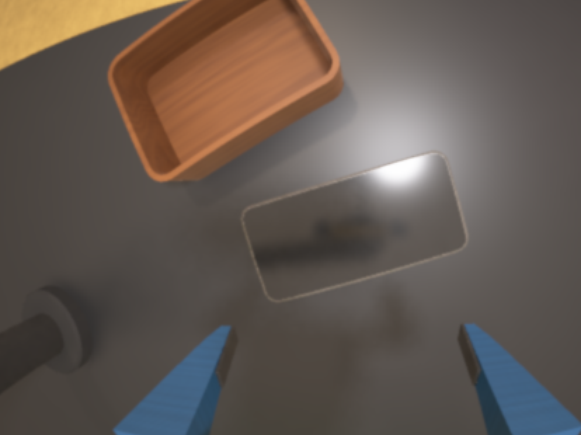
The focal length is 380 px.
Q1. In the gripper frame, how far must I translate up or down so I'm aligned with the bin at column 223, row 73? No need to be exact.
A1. Up: 7 cm

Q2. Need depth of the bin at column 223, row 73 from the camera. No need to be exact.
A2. 27 cm

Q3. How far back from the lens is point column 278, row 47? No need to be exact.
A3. 26 cm

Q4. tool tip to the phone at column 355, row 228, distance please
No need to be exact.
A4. 15 cm

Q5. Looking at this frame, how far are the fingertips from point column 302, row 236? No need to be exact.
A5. 16 cm

